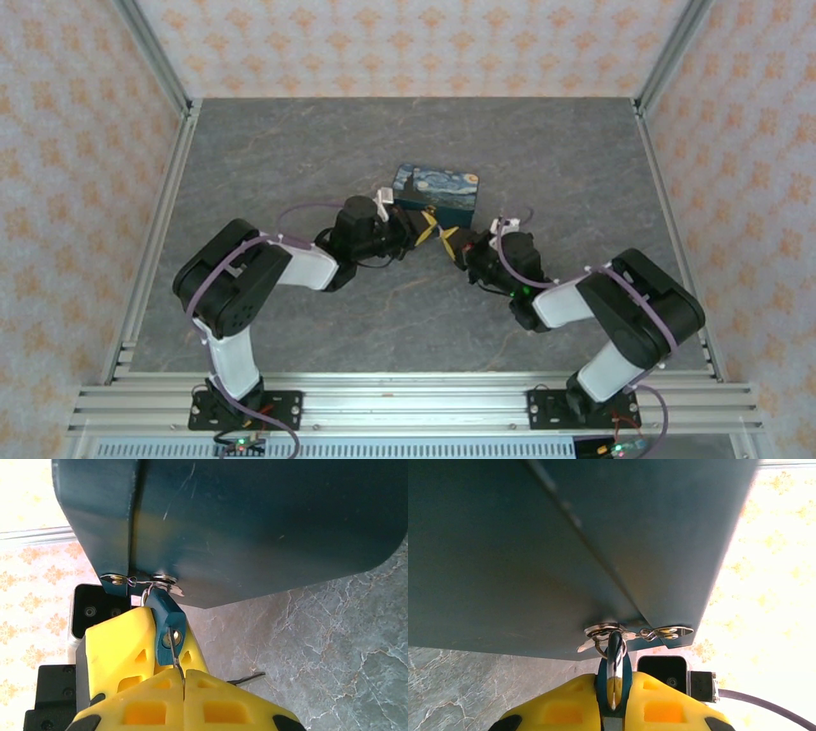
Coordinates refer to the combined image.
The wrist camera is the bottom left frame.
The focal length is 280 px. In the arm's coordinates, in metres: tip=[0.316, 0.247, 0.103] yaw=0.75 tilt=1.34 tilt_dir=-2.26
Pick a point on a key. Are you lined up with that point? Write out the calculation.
Key: pixel (176, 655)
Where the gripper would land if it went straight down: (399, 638)
Error right in the image ≈ -0.019 m
Error up in the image ≈ -0.009 m
Image right, in the arm's axes = (cos(yaw), sin(yaw)) = (cos(0.75), sin(0.75)) = (0.732, 0.682)
Image up, in the arm's axes = (-sin(yaw), cos(yaw)) = (-0.682, 0.732)
Move = error right · image right + error up · image up = -0.019 · (0.732, 0.682) + (-0.009) · (-0.682, 0.732) = (-0.008, -0.020) m
Goal = tip + move = (0.316, 0.247) + (-0.008, -0.020) = (0.308, 0.227) m
Length of the move = √((-0.008)² + (-0.020)²) = 0.022 m
Lined up (within 0.02 m)? 0.022 ≥ 0.02, so no
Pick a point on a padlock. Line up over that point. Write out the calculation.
Padlock: pixel (165, 616)
Where the gripper would land if it went straight down: (399, 638)
Error right in the image ≈ -0.026 m
Error up in the image ≈ 0.008 m
Image right, in the arm's axes = (cos(yaw), sin(yaw)) = (cos(0.75), sin(0.75)) = (0.732, 0.682)
Image up, in the arm's axes = (-sin(yaw), cos(yaw)) = (-0.682, 0.732)
Move = error right · image right + error up · image up = -0.026 · (0.732, 0.682) + 0.008 · (-0.682, 0.732) = (-0.024, -0.012) m
Goal = tip + move = (0.316, 0.247) + (-0.024, -0.012) = (0.292, 0.235) m
Length of the move = √((-0.024)² + (-0.012)²) = 0.027 m
Lined up before moving (within 0.02 m)? 0.027 ≥ 0.02, so no
